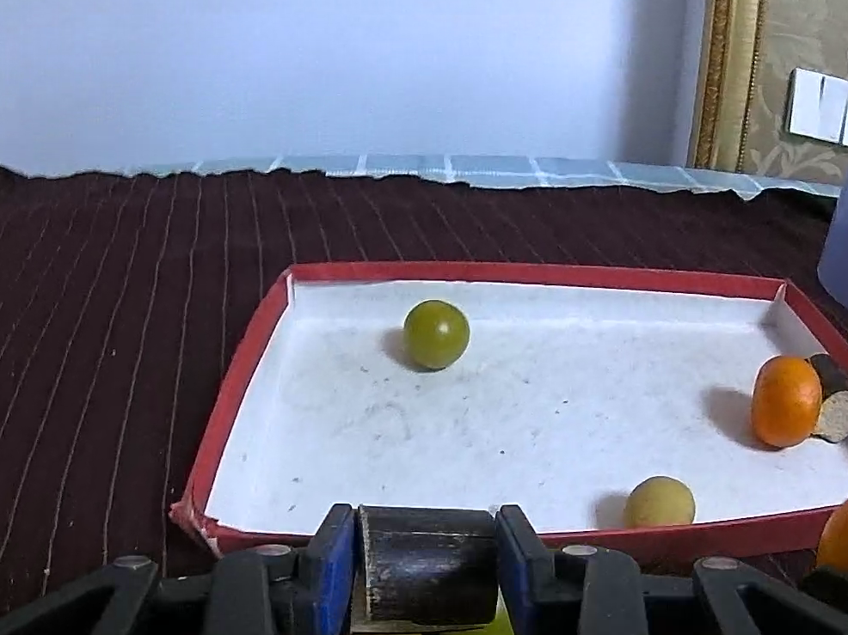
Prompt: Kindly provide the distance between the green fruit seen at (433,326) and the dark striped cloth seen at (9,436).
Response: Approx. 225 millimeters

Prompt: 18 millimeters of clearance, enough for the green fruit seen at (433,326)? True or false?
Response: False

